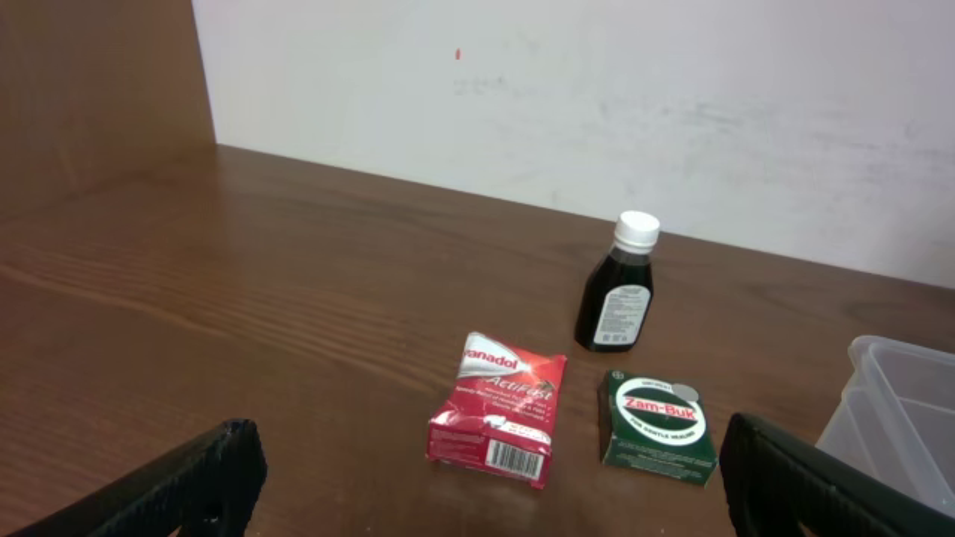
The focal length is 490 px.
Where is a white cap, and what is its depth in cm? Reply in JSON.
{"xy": [637, 225], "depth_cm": 33.5}
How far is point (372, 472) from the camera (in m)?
0.276
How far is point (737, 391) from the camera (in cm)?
36.4
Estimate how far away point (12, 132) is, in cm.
46.4
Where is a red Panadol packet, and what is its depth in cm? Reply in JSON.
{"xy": [493, 424], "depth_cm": 26.7}
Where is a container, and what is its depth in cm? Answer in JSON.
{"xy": [890, 430], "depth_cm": 20.6}
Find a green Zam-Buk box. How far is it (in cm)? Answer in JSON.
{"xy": [654, 433], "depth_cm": 28.6}
